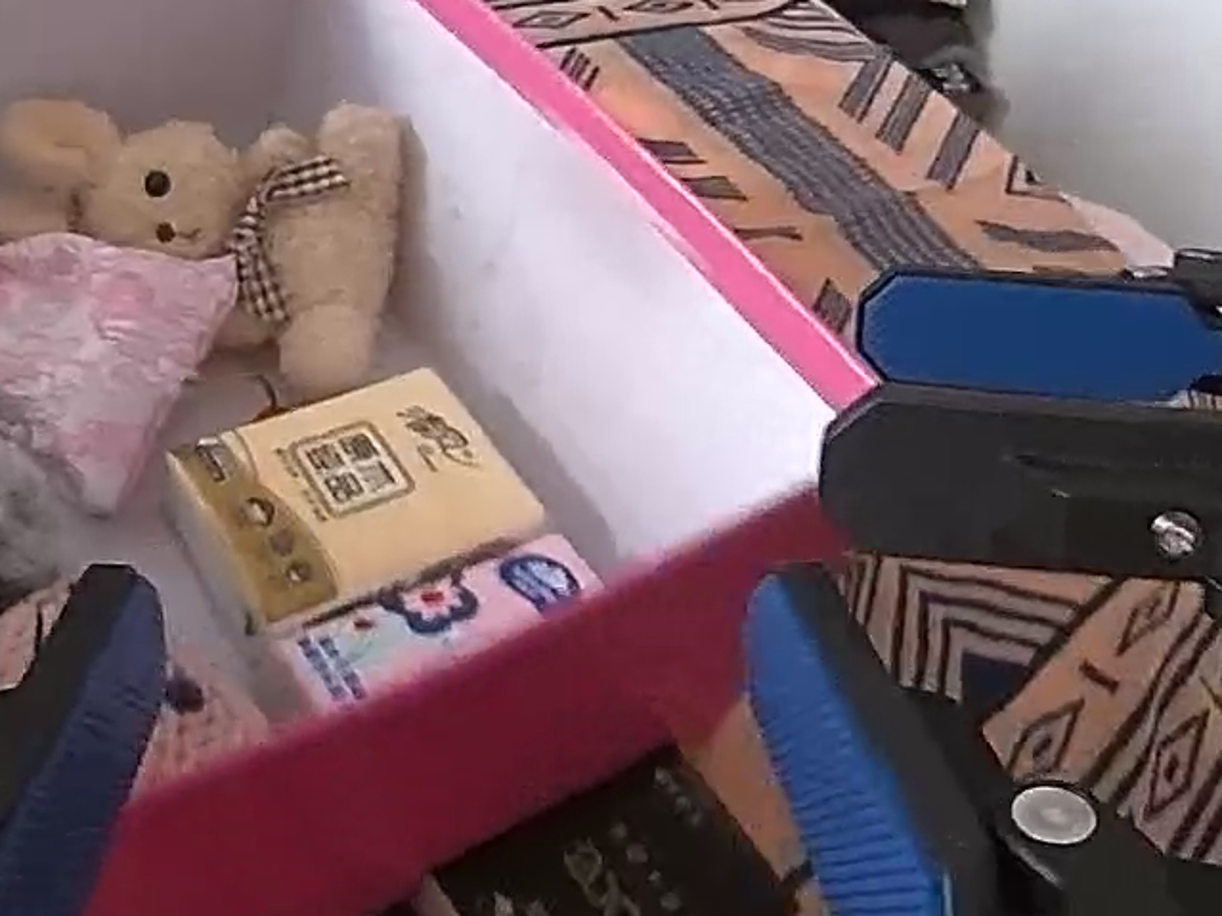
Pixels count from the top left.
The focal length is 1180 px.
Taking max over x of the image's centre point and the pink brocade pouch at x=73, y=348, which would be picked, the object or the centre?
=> the centre
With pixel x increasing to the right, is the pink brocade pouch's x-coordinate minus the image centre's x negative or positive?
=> negative
